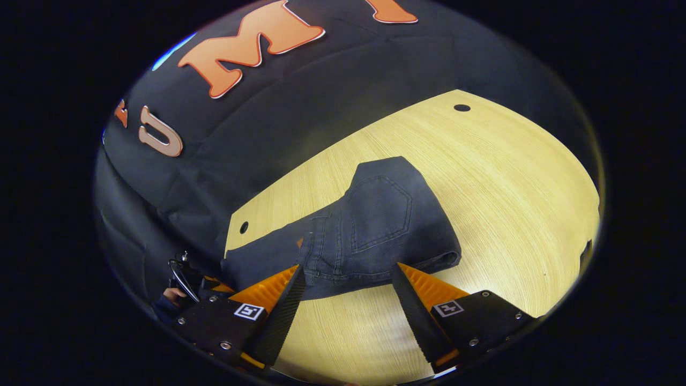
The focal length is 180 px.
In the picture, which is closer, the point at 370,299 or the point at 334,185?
the point at 370,299

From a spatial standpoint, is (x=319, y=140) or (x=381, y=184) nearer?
(x=381, y=184)

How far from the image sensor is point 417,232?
22.3cm

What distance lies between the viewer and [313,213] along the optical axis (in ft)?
1.310

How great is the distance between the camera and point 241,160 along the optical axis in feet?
1.721

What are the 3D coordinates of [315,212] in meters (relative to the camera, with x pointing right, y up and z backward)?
(-0.066, -0.039, -0.398)

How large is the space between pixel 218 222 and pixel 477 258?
38.34 inches

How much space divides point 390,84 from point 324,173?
1.229 ft

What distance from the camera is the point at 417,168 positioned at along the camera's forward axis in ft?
1.111

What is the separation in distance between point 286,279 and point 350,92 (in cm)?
50.4

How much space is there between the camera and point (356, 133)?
538mm

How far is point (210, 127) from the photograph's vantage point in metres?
0.383

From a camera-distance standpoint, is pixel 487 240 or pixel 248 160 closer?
pixel 487 240

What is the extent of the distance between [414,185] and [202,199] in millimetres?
819

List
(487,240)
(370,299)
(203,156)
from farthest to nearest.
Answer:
(203,156), (370,299), (487,240)

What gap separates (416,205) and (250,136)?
51.7cm

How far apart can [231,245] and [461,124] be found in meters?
0.888

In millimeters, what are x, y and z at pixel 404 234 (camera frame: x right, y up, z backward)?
(87, -60, -231)

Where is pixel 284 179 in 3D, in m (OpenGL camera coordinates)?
(-0.216, 0.072, -0.595)

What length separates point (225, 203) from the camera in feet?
2.194

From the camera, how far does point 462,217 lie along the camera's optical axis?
0.752 feet

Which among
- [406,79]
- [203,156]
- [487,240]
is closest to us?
[487,240]

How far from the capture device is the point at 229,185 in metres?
0.619
